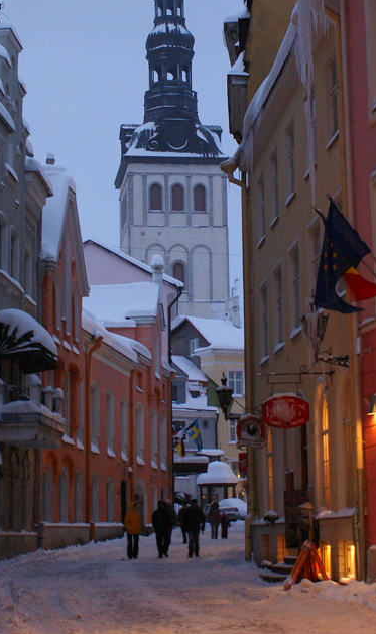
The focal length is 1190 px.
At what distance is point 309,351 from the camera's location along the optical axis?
69.5ft

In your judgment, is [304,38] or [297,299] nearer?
[304,38]

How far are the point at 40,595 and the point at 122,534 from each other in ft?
108

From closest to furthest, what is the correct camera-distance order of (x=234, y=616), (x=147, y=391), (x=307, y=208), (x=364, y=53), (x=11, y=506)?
(x=234, y=616), (x=364, y=53), (x=307, y=208), (x=11, y=506), (x=147, y=391)

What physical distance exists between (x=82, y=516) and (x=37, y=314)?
9.46 meters

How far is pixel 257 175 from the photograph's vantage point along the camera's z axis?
2859 cm

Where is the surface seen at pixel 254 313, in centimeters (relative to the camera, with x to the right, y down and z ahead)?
(163, -8, 2907)

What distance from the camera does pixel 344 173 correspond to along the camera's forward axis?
1882 centimetres

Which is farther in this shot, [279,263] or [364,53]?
[279,263]

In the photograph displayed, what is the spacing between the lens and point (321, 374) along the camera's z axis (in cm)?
2068

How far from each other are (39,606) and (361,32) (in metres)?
9.73

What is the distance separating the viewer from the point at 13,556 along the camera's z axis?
31.2 metres

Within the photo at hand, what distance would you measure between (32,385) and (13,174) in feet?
19.2

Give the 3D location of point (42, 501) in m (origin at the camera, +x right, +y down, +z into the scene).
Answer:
(-4.43, 5.62, 36.78)

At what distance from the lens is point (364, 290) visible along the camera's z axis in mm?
15223

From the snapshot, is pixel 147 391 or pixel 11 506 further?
pixel 147 391

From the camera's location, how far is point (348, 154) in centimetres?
1874

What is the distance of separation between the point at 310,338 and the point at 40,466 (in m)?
17.3

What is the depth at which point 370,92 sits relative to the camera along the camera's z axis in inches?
697

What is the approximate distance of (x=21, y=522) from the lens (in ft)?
108

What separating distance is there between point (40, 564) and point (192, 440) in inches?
2014

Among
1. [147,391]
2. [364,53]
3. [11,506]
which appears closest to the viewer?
[364,53]

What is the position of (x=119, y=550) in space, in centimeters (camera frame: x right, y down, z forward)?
(-204, 698, 3604)
